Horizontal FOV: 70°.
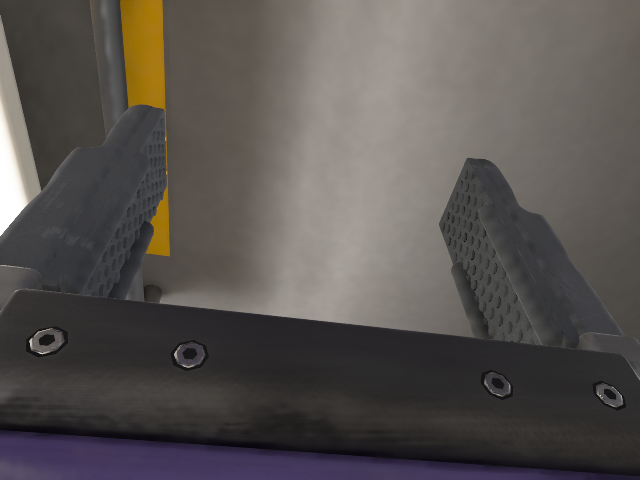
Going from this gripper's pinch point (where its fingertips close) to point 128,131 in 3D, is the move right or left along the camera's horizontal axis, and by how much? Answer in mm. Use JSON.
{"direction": "left", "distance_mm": 49}

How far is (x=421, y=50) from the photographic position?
1161 mm

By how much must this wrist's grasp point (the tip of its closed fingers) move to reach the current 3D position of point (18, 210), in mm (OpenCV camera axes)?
(-355, -12, 393)

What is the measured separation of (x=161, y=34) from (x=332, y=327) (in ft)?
4.058

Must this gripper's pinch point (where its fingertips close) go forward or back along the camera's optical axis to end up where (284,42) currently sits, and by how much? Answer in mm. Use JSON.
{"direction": "forward", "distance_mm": 992}

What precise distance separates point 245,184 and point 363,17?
1.882 ft

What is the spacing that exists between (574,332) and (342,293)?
1.618 m

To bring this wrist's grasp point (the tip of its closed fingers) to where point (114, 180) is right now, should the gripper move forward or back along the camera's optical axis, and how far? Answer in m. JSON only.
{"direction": "back", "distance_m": 0.047}

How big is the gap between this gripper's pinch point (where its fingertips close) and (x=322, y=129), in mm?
1175

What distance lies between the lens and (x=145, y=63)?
116.7 cm

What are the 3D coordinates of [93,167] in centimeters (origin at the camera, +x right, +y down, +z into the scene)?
(-5.2, -1.7, 10.5)

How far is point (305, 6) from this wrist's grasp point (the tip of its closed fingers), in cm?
108.2

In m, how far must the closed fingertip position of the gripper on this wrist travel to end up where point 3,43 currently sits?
0.470

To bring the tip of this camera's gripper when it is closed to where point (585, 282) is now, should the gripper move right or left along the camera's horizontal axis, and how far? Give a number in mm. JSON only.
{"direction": "right", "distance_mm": 63}

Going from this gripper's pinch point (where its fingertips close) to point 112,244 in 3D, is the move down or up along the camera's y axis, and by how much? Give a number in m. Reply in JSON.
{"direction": "down", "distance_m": 0.024}

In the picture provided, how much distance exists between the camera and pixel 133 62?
3.822 feet

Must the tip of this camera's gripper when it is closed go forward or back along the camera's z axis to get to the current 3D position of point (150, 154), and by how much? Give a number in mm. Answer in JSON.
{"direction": "back", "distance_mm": 25}

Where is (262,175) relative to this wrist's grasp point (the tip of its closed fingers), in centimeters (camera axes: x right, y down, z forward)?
(-17.1, -17.1, 122.9)

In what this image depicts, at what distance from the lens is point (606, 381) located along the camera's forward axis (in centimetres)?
7.0

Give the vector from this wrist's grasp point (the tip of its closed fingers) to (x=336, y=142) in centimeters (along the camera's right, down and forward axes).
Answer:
(4.9, -25.6, 116.5)
